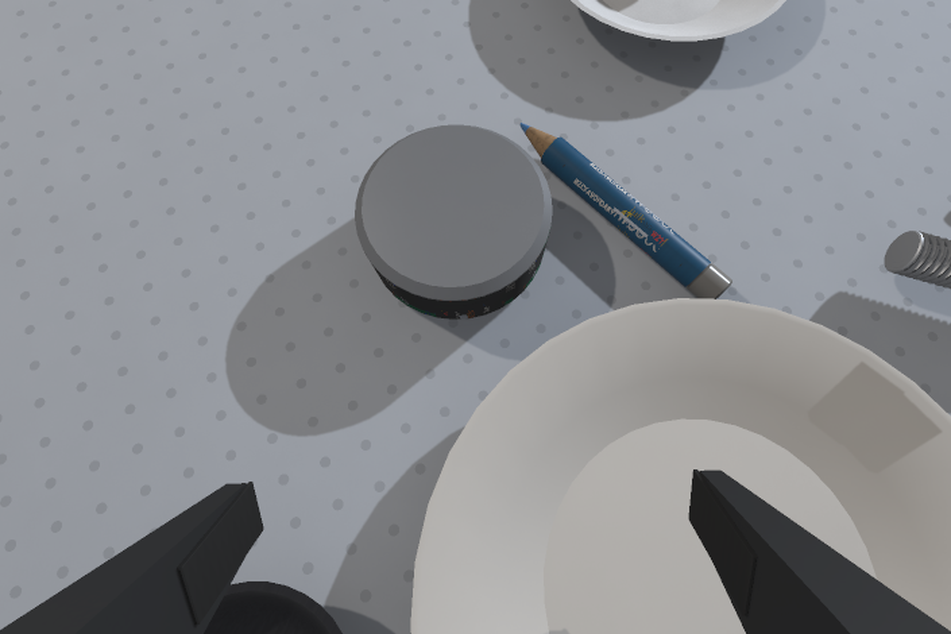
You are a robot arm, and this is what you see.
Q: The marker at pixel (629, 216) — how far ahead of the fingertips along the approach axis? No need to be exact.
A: Approx. 13 centimetres.
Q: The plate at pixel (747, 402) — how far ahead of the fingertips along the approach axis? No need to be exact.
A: Approx. 8 centimetres.
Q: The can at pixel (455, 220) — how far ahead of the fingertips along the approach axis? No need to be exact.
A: Approx. 10 centimetres.
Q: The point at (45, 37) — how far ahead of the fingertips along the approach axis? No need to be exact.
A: Approx. 20 centimetres.
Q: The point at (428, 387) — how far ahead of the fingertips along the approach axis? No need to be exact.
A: Approx. 9 centimetres.
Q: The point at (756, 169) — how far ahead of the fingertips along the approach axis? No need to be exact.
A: Approx. 16 centimetres.
